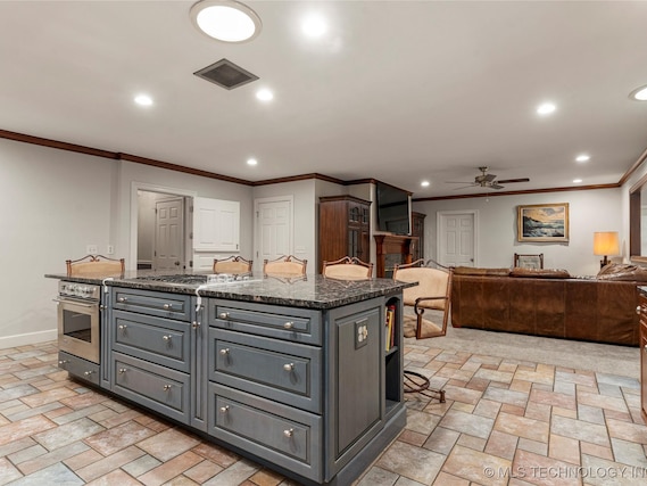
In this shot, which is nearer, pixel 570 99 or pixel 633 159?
pixel 570 99

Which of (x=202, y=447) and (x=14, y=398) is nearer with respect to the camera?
(x=202, y=447)

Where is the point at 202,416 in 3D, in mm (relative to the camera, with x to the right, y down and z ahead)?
(-651, 935, 1969)

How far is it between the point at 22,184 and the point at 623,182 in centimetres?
935

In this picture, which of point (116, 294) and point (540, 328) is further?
point (540, 328)

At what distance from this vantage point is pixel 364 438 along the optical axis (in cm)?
179

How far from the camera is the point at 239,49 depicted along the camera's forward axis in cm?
230

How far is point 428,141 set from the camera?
4.28 metres

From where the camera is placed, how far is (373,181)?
663 centimetres

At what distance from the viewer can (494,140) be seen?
13.7ft

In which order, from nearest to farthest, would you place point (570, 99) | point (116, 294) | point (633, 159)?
1. point (116, 294)
2. point (570, 99)
3. point (633, 159)

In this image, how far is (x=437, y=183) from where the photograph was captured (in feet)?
23.4

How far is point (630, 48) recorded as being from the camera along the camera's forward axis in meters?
2.22

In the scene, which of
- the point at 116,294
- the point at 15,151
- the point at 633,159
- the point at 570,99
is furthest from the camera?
the point at 633,159

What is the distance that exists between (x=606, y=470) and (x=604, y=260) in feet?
21.1

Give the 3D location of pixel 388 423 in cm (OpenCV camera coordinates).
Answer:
(36, 101, 202)

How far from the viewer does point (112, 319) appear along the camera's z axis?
8.28 ft

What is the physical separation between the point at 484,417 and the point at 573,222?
22.4 ft

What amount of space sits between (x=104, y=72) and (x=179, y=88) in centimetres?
50

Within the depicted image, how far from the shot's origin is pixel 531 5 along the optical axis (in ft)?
6.04

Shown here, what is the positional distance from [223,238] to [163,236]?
1144 mm

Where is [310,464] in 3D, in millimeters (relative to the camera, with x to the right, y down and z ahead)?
(-53, 952, 1557)

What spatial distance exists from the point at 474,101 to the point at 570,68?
717 mm
